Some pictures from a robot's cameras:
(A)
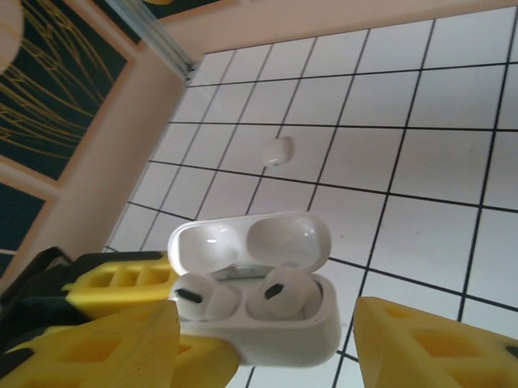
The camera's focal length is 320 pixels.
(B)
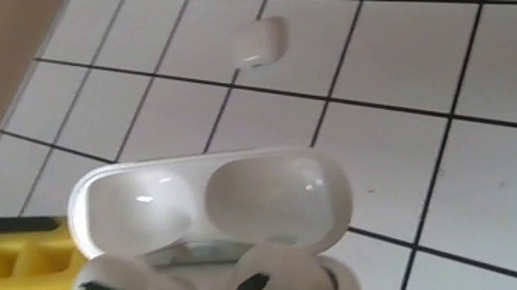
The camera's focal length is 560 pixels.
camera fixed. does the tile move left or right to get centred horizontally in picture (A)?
left
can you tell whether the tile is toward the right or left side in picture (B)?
right
